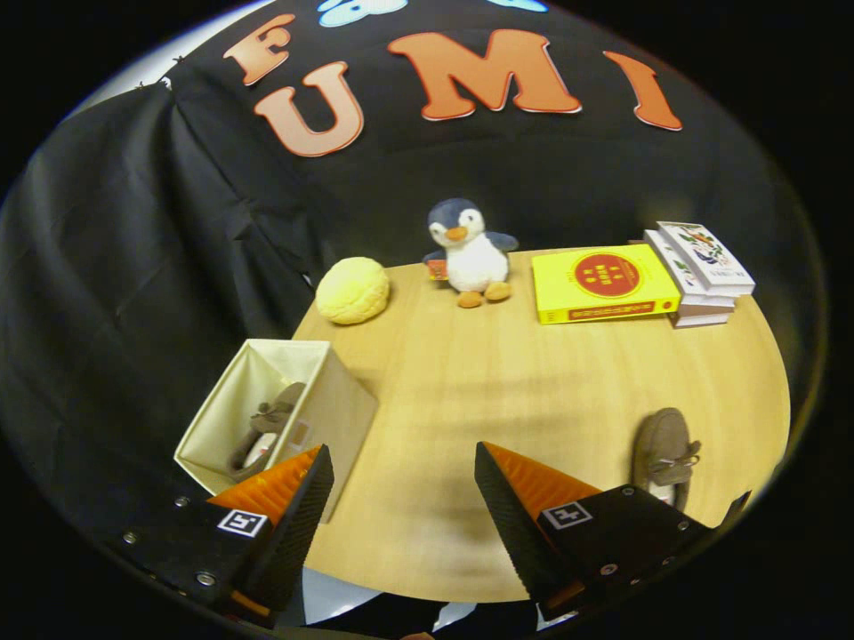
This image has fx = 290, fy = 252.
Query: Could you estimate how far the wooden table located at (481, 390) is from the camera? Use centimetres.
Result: ~42.3 centimetres.
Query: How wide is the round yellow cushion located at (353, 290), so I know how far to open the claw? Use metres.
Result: ~0.163 metres.
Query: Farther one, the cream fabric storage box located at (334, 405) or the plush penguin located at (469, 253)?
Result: The plush penguin.
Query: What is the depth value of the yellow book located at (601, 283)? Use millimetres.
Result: ~418 millimetres.
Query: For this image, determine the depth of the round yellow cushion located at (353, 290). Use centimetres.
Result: ~57.0 centimetres.
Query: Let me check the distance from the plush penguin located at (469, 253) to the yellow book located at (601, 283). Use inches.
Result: ~9.9 inches.
